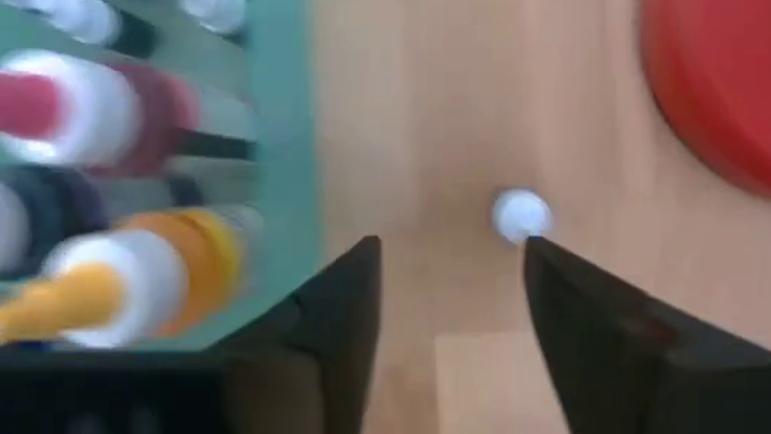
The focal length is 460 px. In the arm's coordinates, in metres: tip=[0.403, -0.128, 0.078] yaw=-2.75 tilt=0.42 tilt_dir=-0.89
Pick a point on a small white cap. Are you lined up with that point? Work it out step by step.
Small white cap: at (522, 213)
Going straight down, the gripper lands at: (453, 242)
Gap right in the picture ≈ 0.024 m
Gap up in the picture ≈ 0.013 m
Picture right, in the arm's axes = (cos(yaw), sin(yaw)) = (cos(-2.75), sin(-2.75)) = (-0.924, -0.382)
Picture up, in the arm's axes = (-sin(yaw), cos(yaw)) = (0.382, -0.924)
Move = gap right × picture right + gap up × picture up = 0.024 × (-0.924, -0.382) + 0.013 × (0.382, -0.924) = (-0.017, -0.021) m
New position = tip + move = (0.403, -0.128) + (-0.017, -0.021) = (0.386, -0.149) m
Length of the move = √((-0.017)² + (-0.021)²) = 0.027 m
Lined up (within 0.02 m)? 0.027 ≥ 0.02, so no
